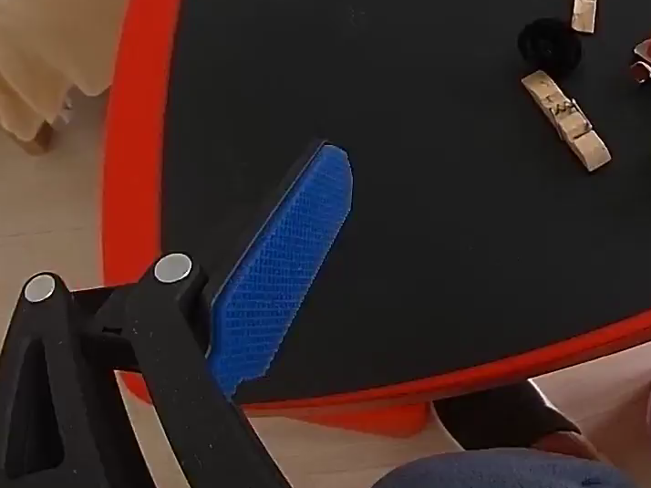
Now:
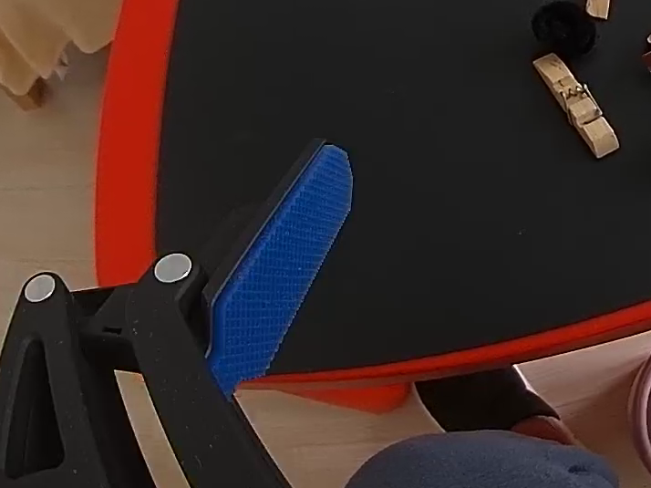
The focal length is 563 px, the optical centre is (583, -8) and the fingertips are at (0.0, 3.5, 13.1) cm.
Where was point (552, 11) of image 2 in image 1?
[536, 29]
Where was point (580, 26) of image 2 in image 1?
[565, 42]
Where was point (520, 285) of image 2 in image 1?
[519, 300]
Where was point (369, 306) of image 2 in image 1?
[372, 327]
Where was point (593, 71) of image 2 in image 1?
[581, 86]
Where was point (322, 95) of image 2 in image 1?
[317, 118]
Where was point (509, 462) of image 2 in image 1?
[512, 479]
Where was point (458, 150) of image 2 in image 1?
[451, 170]
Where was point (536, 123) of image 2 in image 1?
[526, 140]
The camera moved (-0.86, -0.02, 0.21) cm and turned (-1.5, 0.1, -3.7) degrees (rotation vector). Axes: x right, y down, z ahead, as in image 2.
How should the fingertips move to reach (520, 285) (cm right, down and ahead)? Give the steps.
In image 1: (519, 300)
Lens distortion: too large to triangulate
Depth ~ 20.1 cm
Right of the camera ~ -2.5 cm
Down from the camera ~ 11.7 cm
Offset = (right, down, depth) - fingertips = (-2.5, 11.7, 20.1) - (0.0, 3.5, 13.1) = (-2.5, 8.2, 7.0) cm
If I closed now, would that point be between the fingertips? no
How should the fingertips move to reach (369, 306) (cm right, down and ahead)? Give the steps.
In image 1: (372, 327)
Lens distortion: too large to triangulate
Depth ~ 18.7 cm
Right of the camera ~ -8.5 cm
Down from the camera ~ 12.5 cm
Offset = (right, down, depth) - fingertips = (-8.5, 12.5, 18.7) - (0.0, 3.5, 13.1) = (-8.5, 9.0, 5.6) cm
If I closed now, would that point be between the fingertips? no
